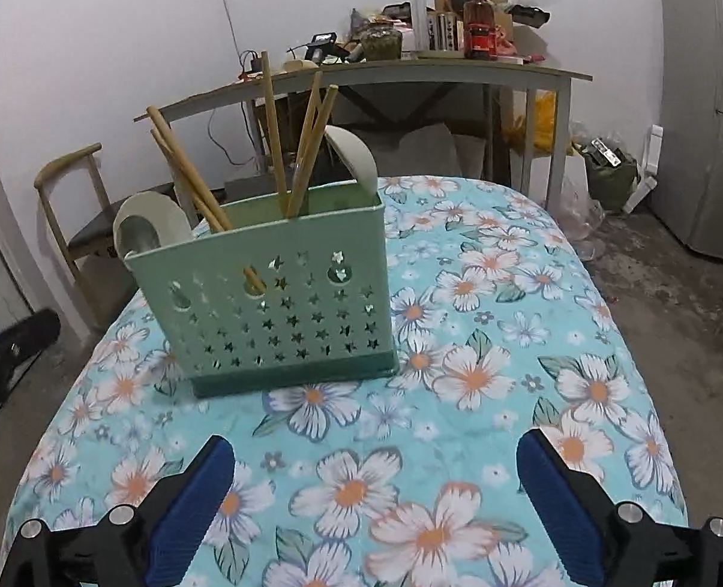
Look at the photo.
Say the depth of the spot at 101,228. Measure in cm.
104.5
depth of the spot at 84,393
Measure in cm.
30.3
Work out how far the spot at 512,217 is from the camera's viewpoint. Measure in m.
0.488
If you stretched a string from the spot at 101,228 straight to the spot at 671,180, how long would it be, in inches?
101.1
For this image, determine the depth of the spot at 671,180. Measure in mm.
1373
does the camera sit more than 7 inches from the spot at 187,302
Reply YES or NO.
YES
